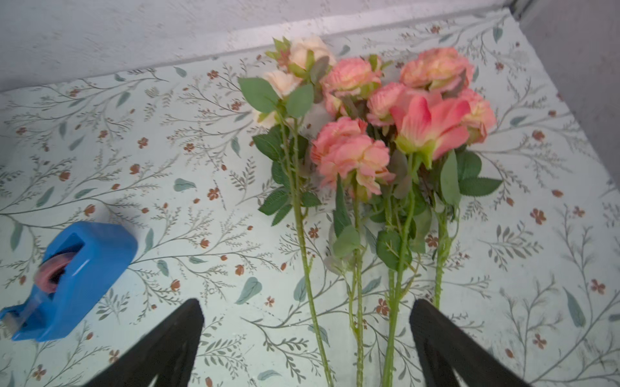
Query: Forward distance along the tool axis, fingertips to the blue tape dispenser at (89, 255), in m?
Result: Looking down the gripper's axis, the fingertips are behind the blue tape dispenser at (89, 255) by 0.109 metres.
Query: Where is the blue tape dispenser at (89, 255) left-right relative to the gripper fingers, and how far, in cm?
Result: The left/right displacement of the blue tape dispenser at (89, 255) relative to the tool tip is 23.0 centimetres to the left.
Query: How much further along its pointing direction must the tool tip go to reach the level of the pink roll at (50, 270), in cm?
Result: Along the tool axis, the pink roll at (50, 270) sits beyond the tool tip by 9.6 centimetres.
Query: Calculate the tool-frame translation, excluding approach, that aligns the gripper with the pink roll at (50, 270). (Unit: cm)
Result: The sideways and vertical offset from the gripper's axis to the pink roll at (50, 270) is 26.0 centimetres to the left and 7.7 centimetres down.
